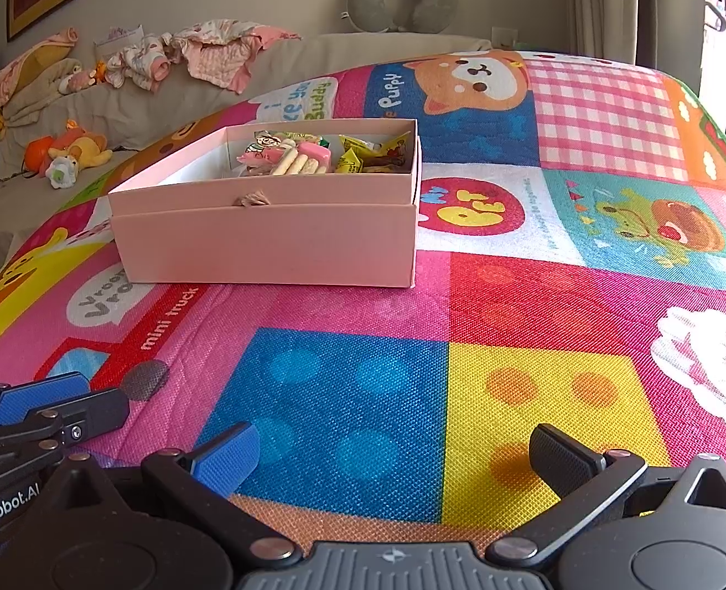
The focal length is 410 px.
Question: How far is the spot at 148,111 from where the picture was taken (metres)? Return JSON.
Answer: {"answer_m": 1.170}

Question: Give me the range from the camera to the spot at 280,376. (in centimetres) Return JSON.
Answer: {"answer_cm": 18.3}

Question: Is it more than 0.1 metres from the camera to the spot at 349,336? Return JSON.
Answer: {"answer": true}

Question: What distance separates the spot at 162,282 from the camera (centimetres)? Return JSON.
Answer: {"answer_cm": 25.2}

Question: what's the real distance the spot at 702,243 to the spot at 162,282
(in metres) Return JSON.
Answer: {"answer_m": 0.451}

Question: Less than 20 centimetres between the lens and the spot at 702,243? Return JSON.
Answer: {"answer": false}

